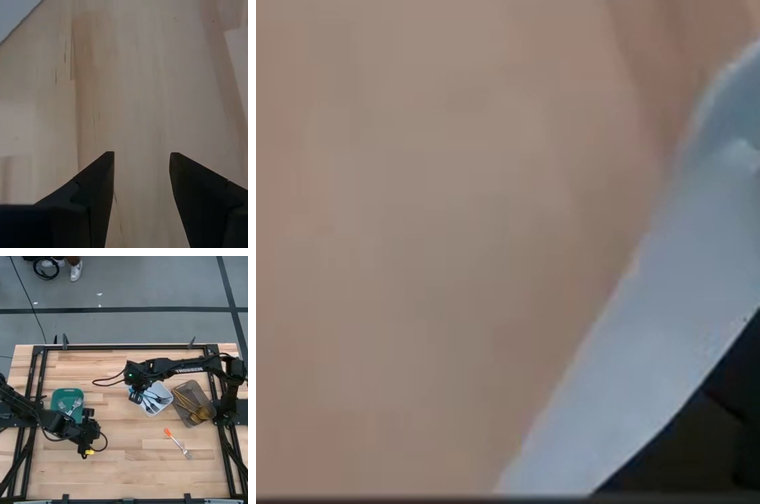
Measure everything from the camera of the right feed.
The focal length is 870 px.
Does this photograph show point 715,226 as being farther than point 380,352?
No

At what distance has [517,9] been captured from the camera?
0.587ft

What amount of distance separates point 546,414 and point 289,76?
0.285 ft

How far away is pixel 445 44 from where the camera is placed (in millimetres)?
184

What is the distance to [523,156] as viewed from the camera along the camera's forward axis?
0.181 meters

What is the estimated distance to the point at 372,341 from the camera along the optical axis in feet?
0.634

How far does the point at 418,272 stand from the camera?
0.621ft

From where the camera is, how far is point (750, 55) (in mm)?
164

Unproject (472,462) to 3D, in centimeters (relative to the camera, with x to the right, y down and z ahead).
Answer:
(-0.6, 4.2, 18.9)

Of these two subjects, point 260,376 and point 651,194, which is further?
point 260,376

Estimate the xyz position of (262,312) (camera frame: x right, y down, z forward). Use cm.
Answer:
(-4.8, 1.2, 19.9)

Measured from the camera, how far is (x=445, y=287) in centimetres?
18.8

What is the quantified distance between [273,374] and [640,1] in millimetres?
107

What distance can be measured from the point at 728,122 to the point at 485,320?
0.210 ft

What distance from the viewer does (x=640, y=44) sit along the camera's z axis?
173mm

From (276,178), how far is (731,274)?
3.77 inches

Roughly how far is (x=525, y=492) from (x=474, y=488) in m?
0.011

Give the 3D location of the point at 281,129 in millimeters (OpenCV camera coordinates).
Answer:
(-45, -26, 195)

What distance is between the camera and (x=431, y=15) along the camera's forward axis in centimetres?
18.4

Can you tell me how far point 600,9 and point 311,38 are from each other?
0.060m
